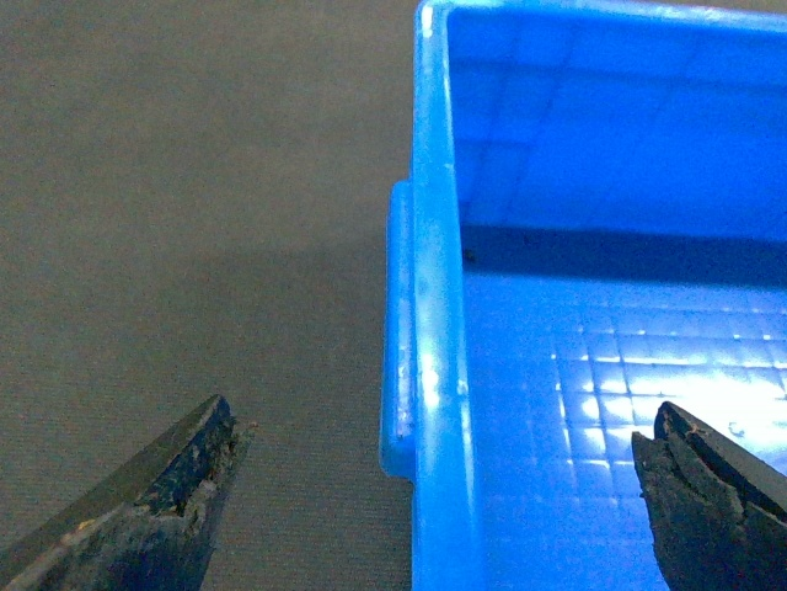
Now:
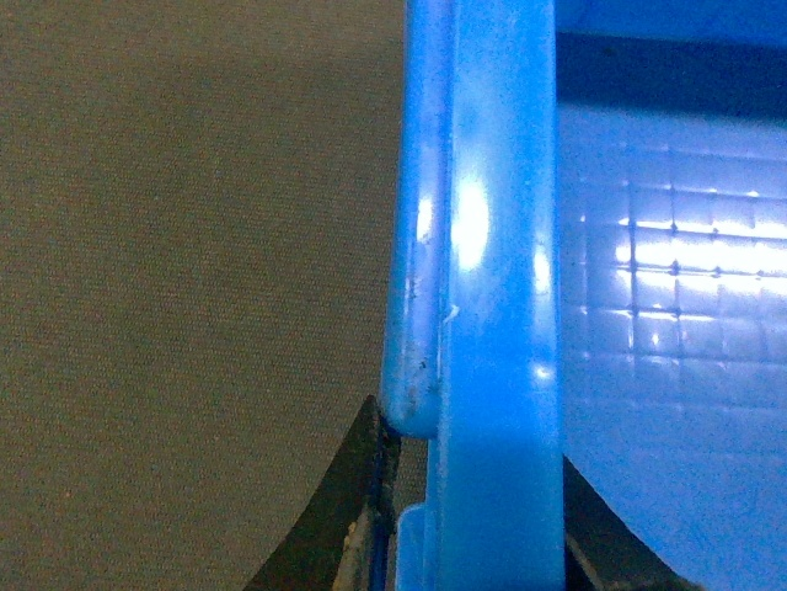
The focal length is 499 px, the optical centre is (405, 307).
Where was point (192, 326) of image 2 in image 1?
hidden
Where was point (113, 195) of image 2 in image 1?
[158, 353]
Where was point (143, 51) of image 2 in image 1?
[187, 252]
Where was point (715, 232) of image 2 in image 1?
[621, 361]
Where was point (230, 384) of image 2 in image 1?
[246, 500]
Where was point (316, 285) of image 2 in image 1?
[318, 413]
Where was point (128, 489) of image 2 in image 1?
out of view
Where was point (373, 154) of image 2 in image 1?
[359, 315]
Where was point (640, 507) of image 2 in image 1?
out of view
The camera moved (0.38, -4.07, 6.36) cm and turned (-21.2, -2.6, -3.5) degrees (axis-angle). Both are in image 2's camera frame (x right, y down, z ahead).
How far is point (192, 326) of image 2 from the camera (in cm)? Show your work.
In image 1: hidden, so can't triangulate
Estimated depth ≈ 23.3 cm
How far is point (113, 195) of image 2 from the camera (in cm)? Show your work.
In image 1: (158, 353)
Lens distortion: small
With the camera's turn undone = (158, 353) rotated by (21.2, 2.6, 3.5) degrees = (180, 150)
Shift in x = 180 − 113 = 67 px
Pixels from centre = 180 − 405 = -225 px
Depth = (focal length × move right − pixels from centre × move ahead) / shift = (499 × 0.38 − (-225) × 6.36) / 67 = (189.62 − (-1431)) / 67 = 1620.62 / 67 = 24.2 cm
